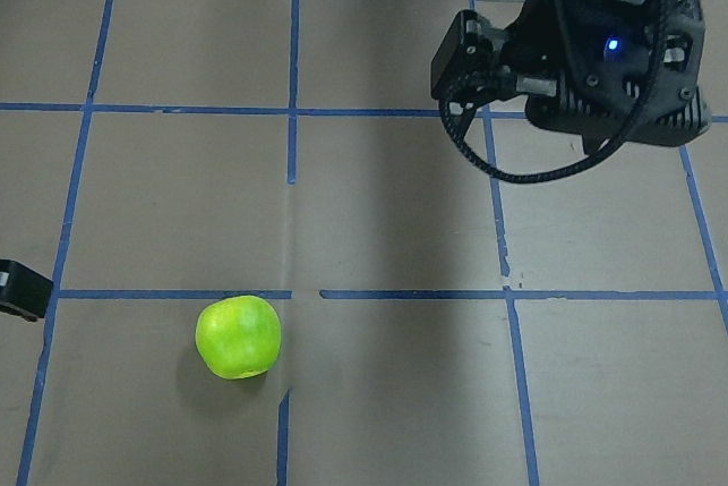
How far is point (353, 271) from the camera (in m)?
0.872
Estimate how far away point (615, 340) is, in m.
0.845
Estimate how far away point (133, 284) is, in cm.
85.1
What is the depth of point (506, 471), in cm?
77.2
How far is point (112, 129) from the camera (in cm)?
94.5
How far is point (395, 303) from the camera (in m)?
0.849
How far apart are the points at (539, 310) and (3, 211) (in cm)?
60.6
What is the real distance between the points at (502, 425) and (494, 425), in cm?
0.8
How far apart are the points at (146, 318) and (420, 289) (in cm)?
29.4
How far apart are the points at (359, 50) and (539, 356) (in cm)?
44.6
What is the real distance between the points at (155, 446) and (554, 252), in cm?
47.4
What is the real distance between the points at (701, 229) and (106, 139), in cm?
70.4
